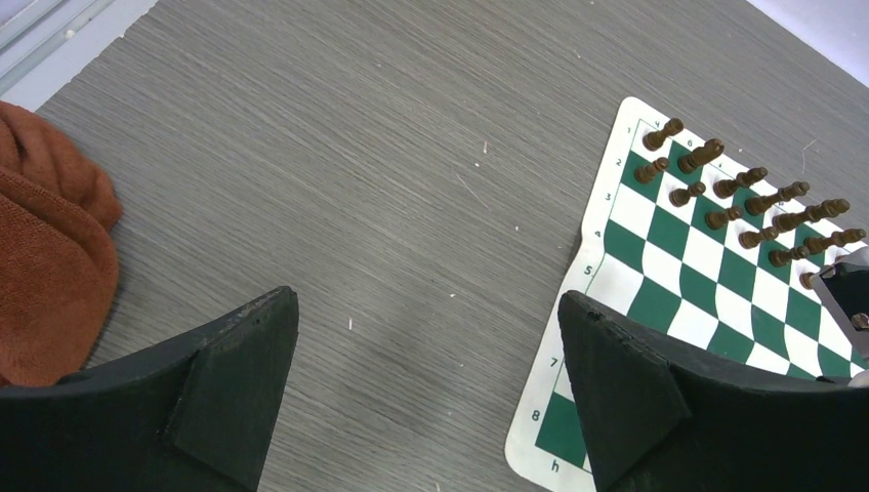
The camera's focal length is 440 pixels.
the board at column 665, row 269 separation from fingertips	27.6 cm
